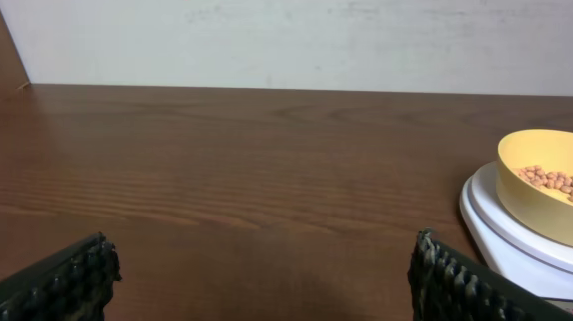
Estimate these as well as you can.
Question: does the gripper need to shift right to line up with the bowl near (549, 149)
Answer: yes

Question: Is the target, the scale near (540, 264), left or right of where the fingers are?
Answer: right

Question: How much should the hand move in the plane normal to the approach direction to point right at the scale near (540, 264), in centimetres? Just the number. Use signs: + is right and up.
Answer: (21.5, -12.5)

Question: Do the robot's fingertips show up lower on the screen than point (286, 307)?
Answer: no

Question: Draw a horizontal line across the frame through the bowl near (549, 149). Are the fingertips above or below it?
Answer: below

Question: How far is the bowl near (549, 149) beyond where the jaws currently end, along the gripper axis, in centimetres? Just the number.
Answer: 20.3

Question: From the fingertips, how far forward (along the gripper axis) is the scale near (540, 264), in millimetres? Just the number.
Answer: 114

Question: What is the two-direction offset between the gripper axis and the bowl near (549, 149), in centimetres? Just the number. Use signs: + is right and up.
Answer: (27.0, -7.0)

